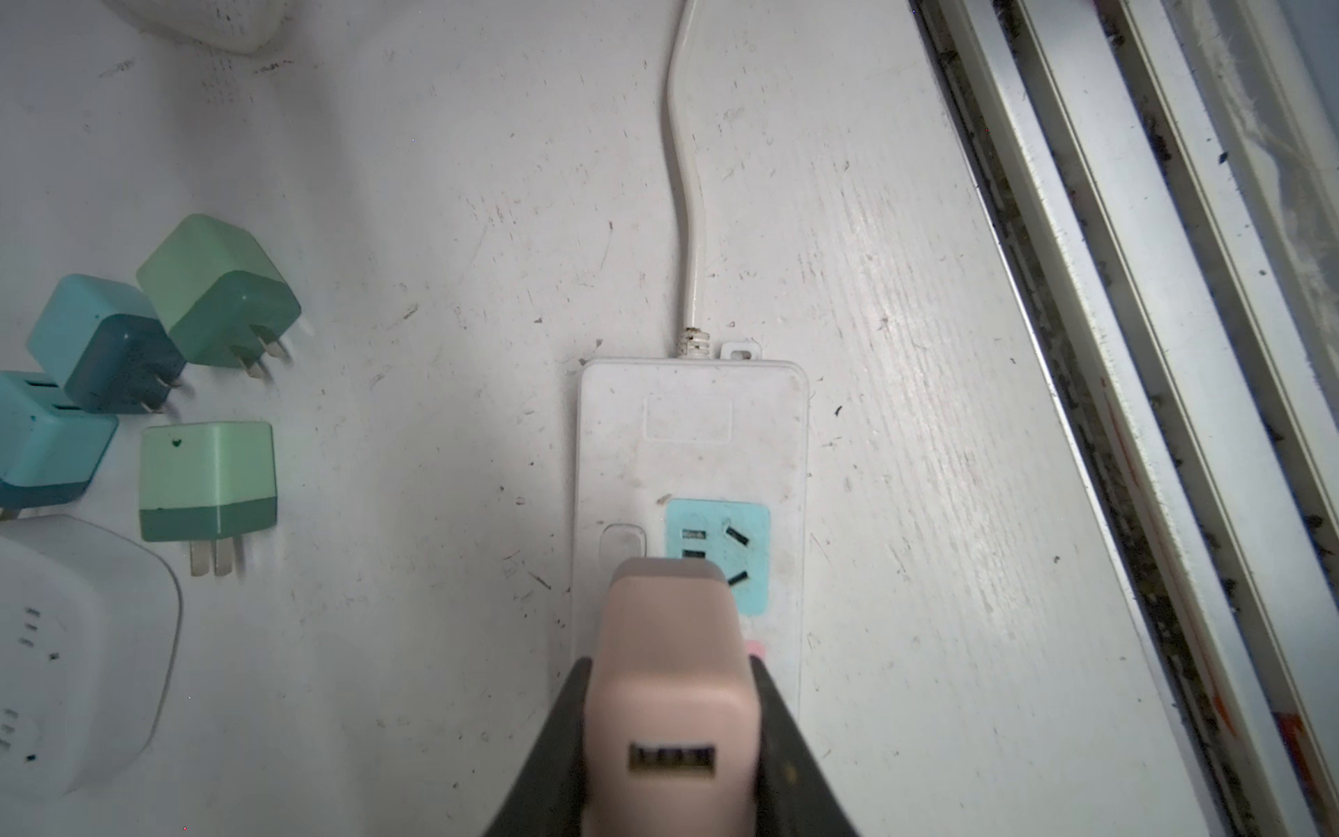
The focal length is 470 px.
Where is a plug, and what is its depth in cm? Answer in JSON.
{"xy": [225, 303], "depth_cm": 19.0}
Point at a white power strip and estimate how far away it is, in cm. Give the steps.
Location: (690, 431)
Endpoints: (574, 531), (803, 536)
Size in pixels = √((803 - 574)² + (536 - 531)²) = 229 px
Physical size ≈ 7.7 cm
Depth = focal length × physical size / size in pixels = 470 × 7.7 / 229 = 15.8 cm
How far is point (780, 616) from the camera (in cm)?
15.3
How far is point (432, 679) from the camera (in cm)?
20.3
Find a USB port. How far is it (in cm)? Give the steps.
Location: (648, 759)
Endpoints: (628, 758), (714, 760)
Size in pixels = √((714 - 628)² + (760 - 758)²) = 86 px
Physical size ≈ 1.2 cm
Depth = focal length × physical size / size in pixels = 470 × 1.2 / 86 = 6.6 cm
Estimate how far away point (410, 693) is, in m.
0.20
